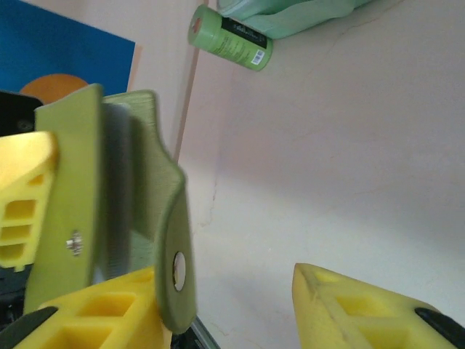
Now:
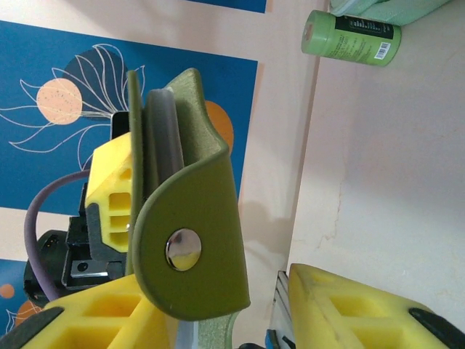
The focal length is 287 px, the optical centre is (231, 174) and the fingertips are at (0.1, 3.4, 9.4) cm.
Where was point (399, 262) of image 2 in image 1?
[266, 242]
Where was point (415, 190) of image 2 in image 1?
[280, 180]
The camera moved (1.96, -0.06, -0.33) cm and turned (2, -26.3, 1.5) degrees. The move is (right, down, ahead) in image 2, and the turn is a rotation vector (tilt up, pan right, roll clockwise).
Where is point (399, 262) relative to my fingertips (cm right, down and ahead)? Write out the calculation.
Same point in image 1: (266, 242)
Lens distortion: small, but the parallax is too slight for a reliable depth
Estimated depth ≈ 28.9 cm
Right of the camera ≈ 17.3 cm
Down from the camera ≈ 9.0 cm
From the fingertips = (right, down, depth) − fingertips = (17.3, 9.0, 28.9) − (0.1, 3.4, 9.4) = (17.2, 5.6, 19.5) cm
Would the fingertips close on that exact spot? no
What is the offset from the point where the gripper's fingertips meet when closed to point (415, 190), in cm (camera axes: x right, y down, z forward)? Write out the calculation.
Same point in image 1: (280, 180)
Lens distortion: small, but the parallax is too slight for a reliable depth
Estimated depth ≈ 28.1 cm
Right of the camera ≈ 18.4 cm
Down from the camera ≈ 1.6 cm
From the fingertips = (right, down, depth) − fingertips = (18.4, 1.6, 28.1) − (0.1, 3.4, 9.4) = (18.3, -1.8, 18.7) cm
Would the fingertips close on that exact spot? no
